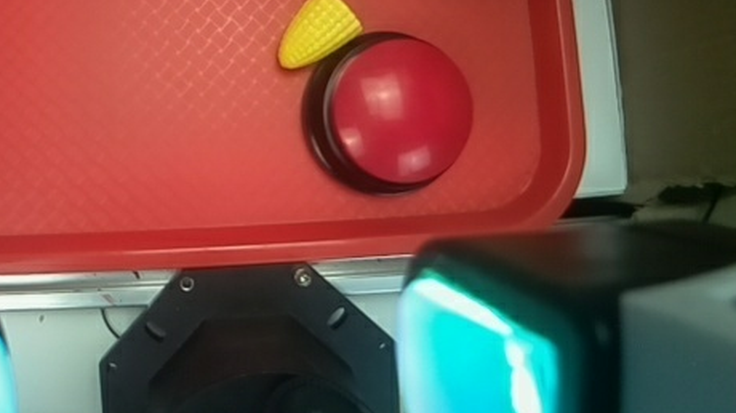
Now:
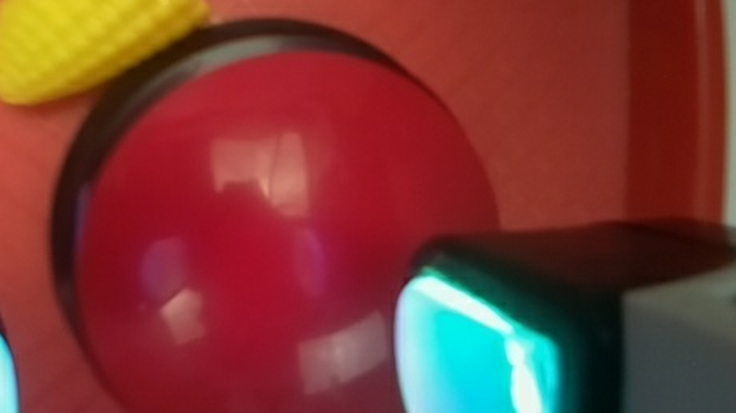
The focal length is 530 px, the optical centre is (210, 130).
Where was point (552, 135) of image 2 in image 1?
[499, 74]
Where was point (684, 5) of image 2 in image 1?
[553, 14]
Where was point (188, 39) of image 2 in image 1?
[354, 40]
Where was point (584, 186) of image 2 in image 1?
[517, 96]
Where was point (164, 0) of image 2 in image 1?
[346, 28]
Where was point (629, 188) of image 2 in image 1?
[539, 96]
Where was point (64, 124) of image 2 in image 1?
[299, 78]
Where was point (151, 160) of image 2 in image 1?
[350, 78]
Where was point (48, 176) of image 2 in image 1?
[294, 99]
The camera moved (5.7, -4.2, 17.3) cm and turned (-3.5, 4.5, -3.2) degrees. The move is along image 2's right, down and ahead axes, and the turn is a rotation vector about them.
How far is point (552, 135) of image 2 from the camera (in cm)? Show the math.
Match in image 1: (499, 74)
Lens distortion: too large to triangulate
Depth ≈ 12.2 cm
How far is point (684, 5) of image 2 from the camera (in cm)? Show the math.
Match in image 1: (553, 14)
Lens distortion: too large to triangulate
Depth ≈ 11.2 cm
